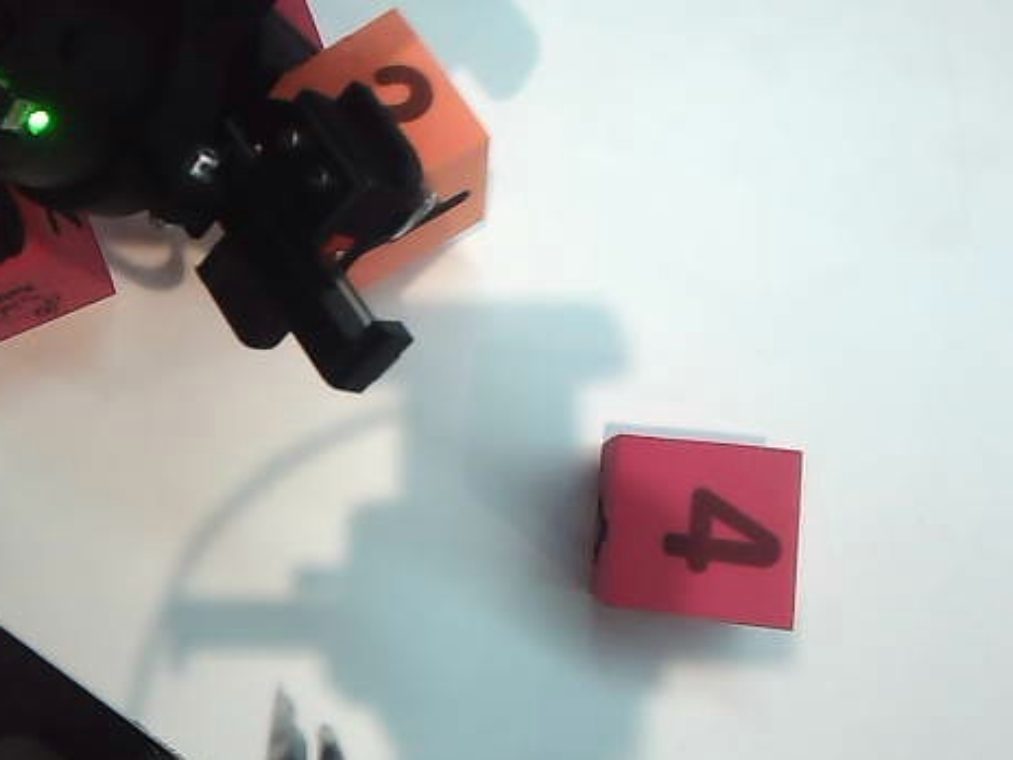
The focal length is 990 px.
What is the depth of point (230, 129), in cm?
20.7
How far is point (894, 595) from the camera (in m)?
0.318
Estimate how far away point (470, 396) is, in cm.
33.9
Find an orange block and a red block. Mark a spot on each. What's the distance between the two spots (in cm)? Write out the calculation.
Orange block: pixel (385, 55), depth ≈ 28.5 cm
Red block: pixel (701, 516), depth ≈ 27.9 cm
Gap across the image ≈ 15.9 cm
Depth gap = 28.5 − 27.9 = 0.6 cm
Straight-line distance = √(gap across the image² + depth gap²) = √(15.9² + 0.6²) = 15.9 cm
